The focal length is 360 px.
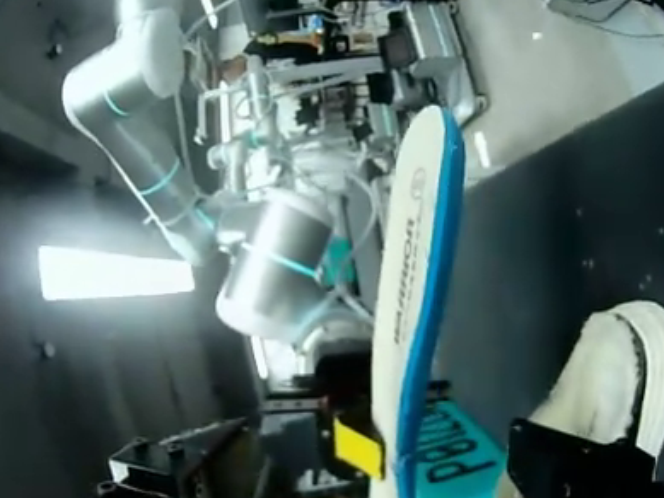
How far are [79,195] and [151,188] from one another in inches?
101.43

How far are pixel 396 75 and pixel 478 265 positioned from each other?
1995mm

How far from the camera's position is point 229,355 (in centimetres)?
468.4

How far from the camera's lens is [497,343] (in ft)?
1.460

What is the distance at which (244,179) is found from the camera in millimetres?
1476

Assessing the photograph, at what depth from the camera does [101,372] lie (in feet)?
8.044

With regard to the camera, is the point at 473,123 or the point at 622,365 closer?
the point at 622,365

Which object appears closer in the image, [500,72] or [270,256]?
[270,256]

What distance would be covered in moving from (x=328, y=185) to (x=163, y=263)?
2492mm

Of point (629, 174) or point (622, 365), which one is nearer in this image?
point (622, 365)

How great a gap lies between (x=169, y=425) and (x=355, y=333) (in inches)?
150.70

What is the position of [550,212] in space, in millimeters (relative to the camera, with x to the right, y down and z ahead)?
(200, -40, 291)

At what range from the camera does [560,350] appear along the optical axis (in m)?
0.294

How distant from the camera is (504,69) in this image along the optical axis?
4.522 feet

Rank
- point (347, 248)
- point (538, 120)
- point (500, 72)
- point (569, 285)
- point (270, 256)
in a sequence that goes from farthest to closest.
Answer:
point (347, 248)
point (500, 72)
point (538, 120)
point (270, 256)
point (569, 285)

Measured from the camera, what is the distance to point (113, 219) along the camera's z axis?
2886 mm

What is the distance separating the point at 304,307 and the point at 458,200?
0.323m

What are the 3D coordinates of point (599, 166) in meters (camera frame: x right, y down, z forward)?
(0.196, -0.071, 0.212)

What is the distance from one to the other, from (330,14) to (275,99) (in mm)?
657

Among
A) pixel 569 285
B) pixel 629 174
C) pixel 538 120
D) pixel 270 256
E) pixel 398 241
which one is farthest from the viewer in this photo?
pixel 538 120

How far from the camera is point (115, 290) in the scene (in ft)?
6.810

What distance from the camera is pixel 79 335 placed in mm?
2295

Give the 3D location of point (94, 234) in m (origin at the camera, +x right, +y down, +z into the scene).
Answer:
(-2.028, -0.198, 2.602)
